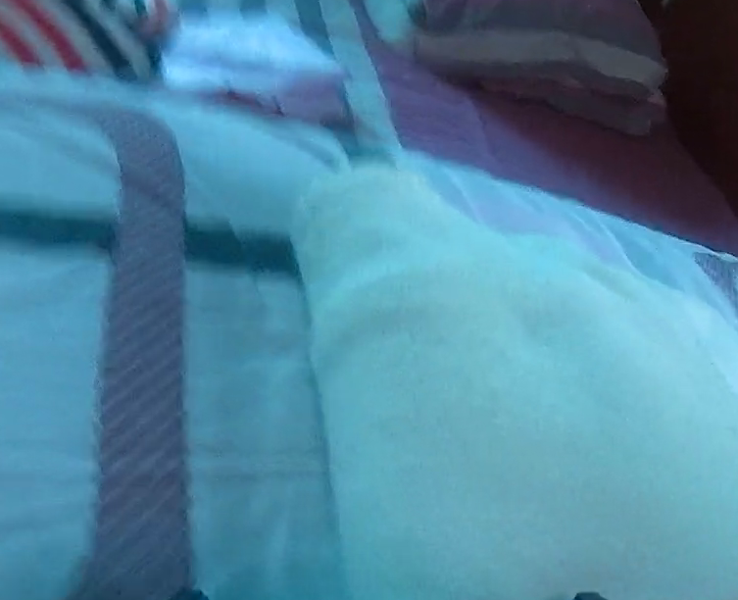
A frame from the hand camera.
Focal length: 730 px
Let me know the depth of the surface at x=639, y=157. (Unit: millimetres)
1294 millimetres.
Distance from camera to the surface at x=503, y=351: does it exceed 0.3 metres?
No.
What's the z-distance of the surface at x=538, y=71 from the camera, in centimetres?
120.4 centimetres.
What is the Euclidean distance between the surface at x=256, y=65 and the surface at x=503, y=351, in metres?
0.788 metres.
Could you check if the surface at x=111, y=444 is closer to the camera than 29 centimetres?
Yes.
